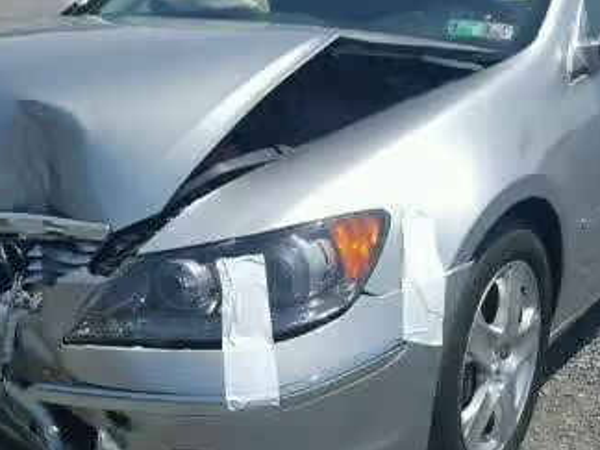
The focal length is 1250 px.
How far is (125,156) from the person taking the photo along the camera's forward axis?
9.69ft

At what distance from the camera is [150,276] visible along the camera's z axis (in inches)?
109

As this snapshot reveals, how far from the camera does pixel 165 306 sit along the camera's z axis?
2761mm

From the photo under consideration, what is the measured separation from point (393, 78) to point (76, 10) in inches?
59.4

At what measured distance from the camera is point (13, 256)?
9.64ft

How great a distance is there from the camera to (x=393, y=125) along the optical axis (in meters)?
3.19

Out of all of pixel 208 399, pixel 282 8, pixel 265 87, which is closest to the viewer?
pixel 208 399

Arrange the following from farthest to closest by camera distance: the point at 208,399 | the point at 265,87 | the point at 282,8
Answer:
the point at 282,8
the point at 265,87
the point at 208,399

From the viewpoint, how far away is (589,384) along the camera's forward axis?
4165 mm

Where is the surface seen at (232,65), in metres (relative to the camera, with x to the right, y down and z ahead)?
(-0.18, -0.42, 3.33)

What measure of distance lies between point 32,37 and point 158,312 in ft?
4.41

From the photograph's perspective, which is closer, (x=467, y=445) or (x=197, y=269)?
(x=197, y=269)

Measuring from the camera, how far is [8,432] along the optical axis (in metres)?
2.97

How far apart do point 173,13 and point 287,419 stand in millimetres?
2064

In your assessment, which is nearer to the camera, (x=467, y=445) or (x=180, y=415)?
(x=180, y=415)

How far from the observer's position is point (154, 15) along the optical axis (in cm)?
439

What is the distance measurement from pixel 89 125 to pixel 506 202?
3.55 ft

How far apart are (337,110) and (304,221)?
0.76 metres

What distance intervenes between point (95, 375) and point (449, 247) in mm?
899

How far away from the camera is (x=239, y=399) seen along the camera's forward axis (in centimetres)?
269

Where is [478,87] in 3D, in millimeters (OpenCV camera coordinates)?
(484, -372, 3417)

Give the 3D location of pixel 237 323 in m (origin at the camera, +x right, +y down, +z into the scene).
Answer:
(-0.13, 0.21, 2.71)

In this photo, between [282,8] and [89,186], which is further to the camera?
[282,8]
